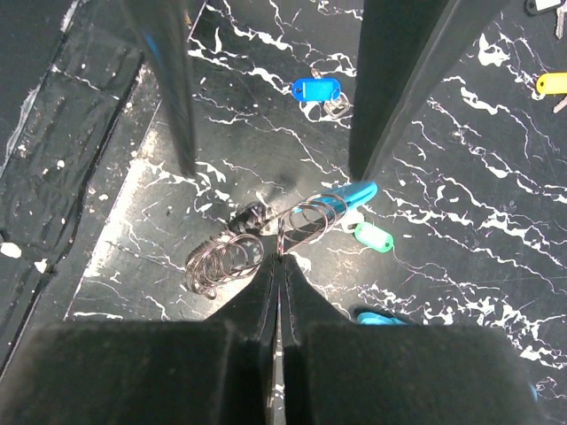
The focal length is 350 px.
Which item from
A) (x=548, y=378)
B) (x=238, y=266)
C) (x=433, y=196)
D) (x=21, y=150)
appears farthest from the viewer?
(x=548, y=378)

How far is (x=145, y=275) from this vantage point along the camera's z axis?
0.337 meters

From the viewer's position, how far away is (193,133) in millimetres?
104

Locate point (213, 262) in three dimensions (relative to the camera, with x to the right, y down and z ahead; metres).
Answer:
(-0.032, 0.021, 0.158)

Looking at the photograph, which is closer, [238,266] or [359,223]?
[238,266]

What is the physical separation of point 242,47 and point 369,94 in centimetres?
25.4

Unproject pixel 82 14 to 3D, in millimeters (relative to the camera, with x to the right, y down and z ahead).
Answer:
(-177, -178, 303)

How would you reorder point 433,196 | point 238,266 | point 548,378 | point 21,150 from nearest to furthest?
point 238,266
point 21,150
point 433,196
point 548,378

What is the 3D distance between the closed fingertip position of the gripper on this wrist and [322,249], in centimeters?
22.4

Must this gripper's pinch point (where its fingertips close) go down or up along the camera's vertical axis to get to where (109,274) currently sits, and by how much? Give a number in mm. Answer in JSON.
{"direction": "down", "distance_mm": 37}

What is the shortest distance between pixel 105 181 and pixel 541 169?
19.04 inches

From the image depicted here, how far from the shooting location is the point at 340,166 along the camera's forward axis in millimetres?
362

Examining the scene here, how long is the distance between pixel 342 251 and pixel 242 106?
7.10 inches

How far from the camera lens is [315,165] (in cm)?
35.7

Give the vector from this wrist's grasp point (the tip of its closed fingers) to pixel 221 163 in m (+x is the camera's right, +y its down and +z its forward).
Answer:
(-0.060, -0.071, 0.190)

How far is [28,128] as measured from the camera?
1.002 ft

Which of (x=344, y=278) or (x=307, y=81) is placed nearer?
(x=307, y=81)

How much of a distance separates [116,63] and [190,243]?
0.180 metres

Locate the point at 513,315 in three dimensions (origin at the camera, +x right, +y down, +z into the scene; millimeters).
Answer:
(285, 124, 426)

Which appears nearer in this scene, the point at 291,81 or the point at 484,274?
the point at 291,81

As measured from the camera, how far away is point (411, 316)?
0.398 m

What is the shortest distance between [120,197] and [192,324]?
1.076 feet

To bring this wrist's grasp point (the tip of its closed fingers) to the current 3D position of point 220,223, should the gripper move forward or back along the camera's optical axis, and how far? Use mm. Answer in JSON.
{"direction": "forward", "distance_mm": 196}

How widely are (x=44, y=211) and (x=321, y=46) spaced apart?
0.307 m

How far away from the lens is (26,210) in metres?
0.313

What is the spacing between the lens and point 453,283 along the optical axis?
404mm

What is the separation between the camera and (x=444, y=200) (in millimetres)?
390
